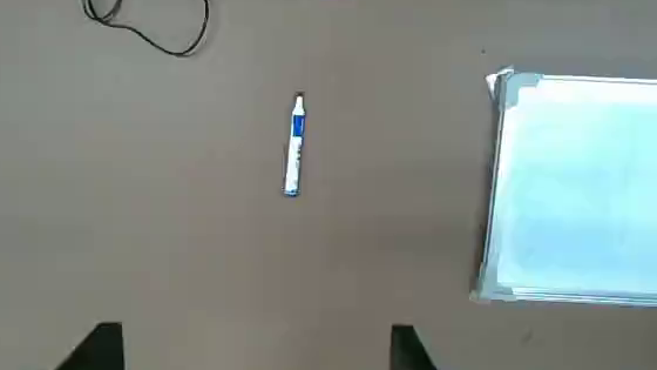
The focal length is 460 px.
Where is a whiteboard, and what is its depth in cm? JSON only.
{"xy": [582, 189], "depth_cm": 58.2}
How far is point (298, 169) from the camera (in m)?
0.61
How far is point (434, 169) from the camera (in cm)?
59.9
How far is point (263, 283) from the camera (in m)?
0.63
